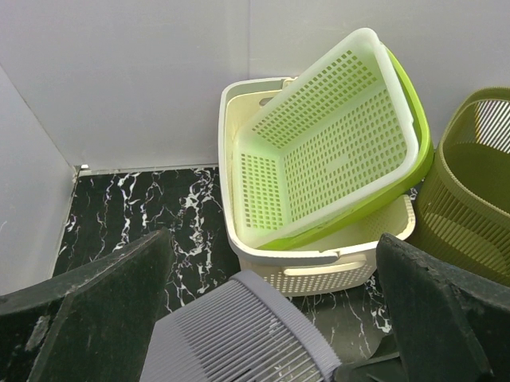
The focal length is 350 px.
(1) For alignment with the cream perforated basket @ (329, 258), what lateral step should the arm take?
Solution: 6.8cm to the right, approximately.
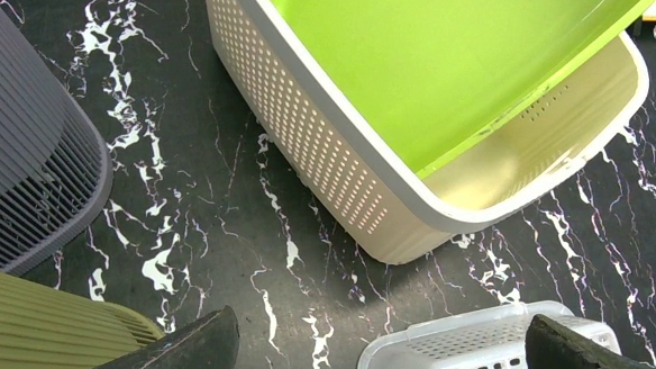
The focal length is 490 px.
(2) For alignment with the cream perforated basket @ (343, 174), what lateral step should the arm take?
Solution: 3.5cm to the left, approximately.
